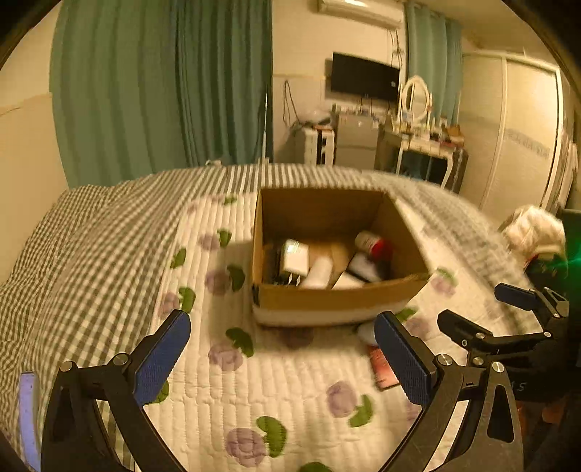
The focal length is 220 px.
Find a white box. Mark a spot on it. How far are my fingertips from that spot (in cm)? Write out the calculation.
Where the fingertips would meet: at (281, 306), depth: about 13.1 cm
White box: at (296, 255), depth: about 33.4 cm
Ahead = object depth - fingertip depth = 33.4 - 13.1 = 20.3 cm
Right of the fingertips: about 2.2 cm
Down from the fingertips: about -2.4 cm
Straight-line distance = sqrt(ahead^2 + right^2 + down^2) = sqrt(20.3^2 + 2.2^2 + (-2.4)^2) = 20.6 cm
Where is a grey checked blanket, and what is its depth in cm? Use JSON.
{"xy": [90, 246], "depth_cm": 29.0}
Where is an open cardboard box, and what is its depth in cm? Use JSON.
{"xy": [341, 298], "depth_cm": 22.9}
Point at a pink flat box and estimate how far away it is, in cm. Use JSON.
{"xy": [381, 367], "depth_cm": 24.1}
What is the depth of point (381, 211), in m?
0.365
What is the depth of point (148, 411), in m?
0.166
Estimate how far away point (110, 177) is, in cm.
94.9
